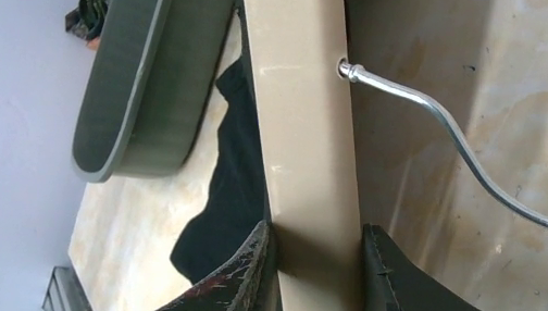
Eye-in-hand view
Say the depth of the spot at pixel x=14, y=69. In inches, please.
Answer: 31.1 inches.
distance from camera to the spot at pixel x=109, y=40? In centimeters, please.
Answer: 58.4 centimeters.
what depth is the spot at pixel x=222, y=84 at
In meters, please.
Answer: 0.381 meters.
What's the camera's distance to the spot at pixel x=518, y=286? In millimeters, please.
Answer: 137 millimeters.
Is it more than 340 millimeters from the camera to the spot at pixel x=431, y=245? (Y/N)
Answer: N.
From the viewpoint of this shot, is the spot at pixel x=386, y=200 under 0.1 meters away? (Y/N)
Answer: N.
